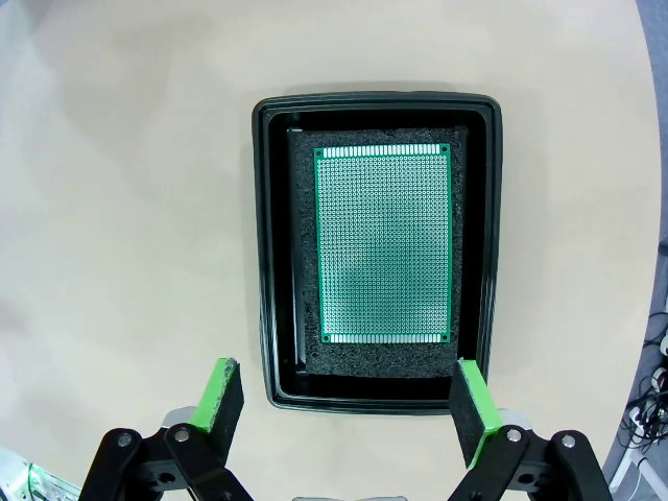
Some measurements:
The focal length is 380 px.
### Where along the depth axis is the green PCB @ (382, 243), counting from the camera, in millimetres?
Estimated at 218 mm.

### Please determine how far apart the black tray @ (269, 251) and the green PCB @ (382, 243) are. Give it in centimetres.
They're about 6.5 cm apart.

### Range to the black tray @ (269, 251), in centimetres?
21.4 cm, roughly.

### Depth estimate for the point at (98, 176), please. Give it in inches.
I'd estimate 9.9 in.

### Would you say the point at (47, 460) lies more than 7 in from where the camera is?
Yes.

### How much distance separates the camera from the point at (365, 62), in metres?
The camera is 0.215 m from the point at (365, 62).

